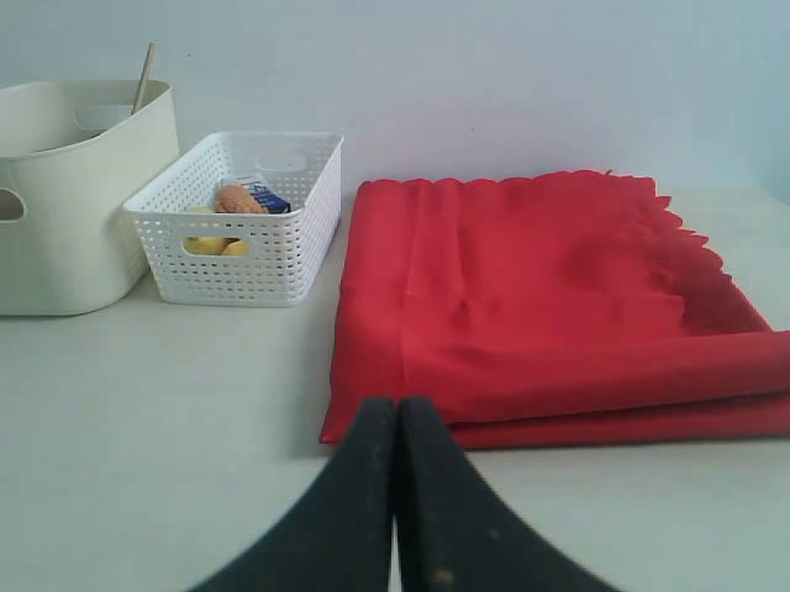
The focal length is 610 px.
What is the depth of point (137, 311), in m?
0.512
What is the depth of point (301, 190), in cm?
67.5
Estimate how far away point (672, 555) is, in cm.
30.8
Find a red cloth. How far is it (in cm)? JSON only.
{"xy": [549, 305], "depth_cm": 47.8}
